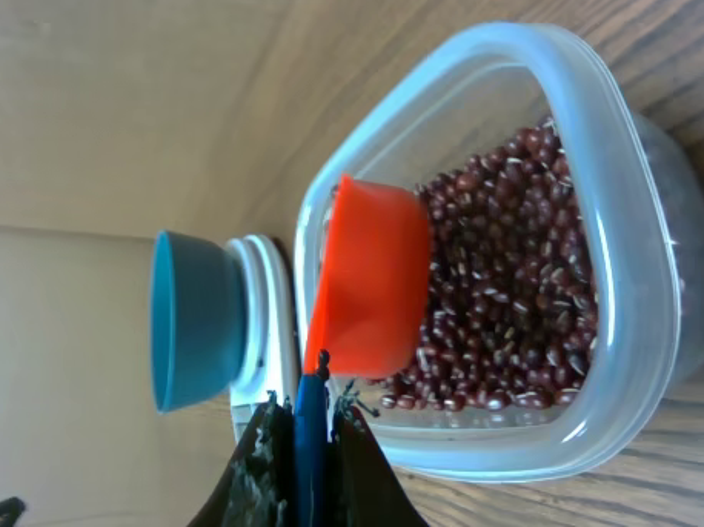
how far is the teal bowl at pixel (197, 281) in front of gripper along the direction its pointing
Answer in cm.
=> 28.5
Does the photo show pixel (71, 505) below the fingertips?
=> Yep
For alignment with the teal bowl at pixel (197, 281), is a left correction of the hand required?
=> Yep
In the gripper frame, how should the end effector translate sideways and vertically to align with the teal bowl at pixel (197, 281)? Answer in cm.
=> left 10.5, then down 12.2
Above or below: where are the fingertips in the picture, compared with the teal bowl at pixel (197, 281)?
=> Below
